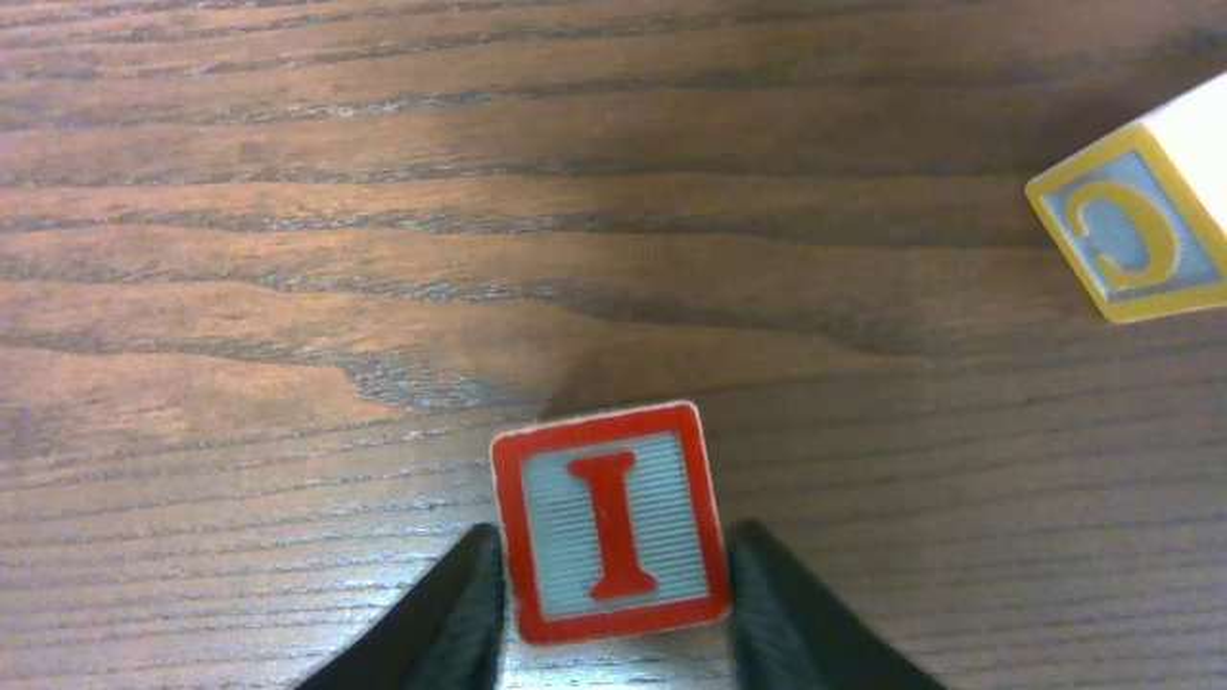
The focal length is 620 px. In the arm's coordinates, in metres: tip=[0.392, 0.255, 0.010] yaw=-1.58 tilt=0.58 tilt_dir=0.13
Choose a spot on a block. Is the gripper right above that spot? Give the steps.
Block: pixel (602, 478)
Spot straight below the gripper: (606, 570)
Gap right in the picture: about 0.000 m
Gap up in the picture: about 0.014 m
Picture right, in the arm's axes = (cos(yaw), sin(yaw)) = (cos(-1.58), sin(-1.58)) = (-0.009, -1.000)
Picture up, in the arm's axes = (-sin(yaw), cos(yaw)) = (1.000, -0.009)
Move = gap right * picture right + gap up * picture up = 0.000 * (-0.009, -1.000) + 0.014 * (1.000, -0.009) = (0.014, 0.000) m
New position = tip + move = (0.392, 0.255) + (0.014, 0.000) = (0.406, 0.255) m
Length of the move = sqrt(0.014^2 + 0.000^2) = 0.014 m
Lined up (within 0.02 m)? 0.014 < 0.02, so yes
